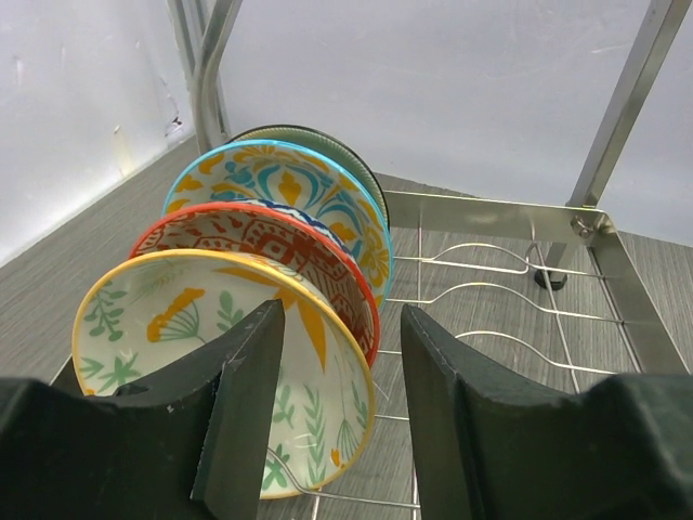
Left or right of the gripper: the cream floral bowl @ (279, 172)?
I'm going with left.
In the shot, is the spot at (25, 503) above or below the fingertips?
In the shot, the spot at (25, 503) is below the fingertips.
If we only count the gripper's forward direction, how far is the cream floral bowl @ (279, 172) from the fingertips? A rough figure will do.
10 centimetres or so.
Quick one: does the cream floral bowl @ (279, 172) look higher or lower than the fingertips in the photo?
In the photo, the cream floral bowl @ (279, 172) appears higher than the fingertips.
